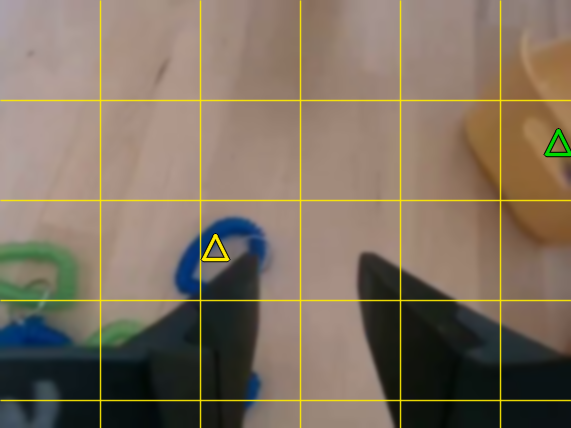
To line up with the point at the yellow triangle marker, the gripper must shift left.
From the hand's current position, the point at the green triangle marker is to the right.
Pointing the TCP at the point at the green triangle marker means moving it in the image up.
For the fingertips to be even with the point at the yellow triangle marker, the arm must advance 12.3cm.
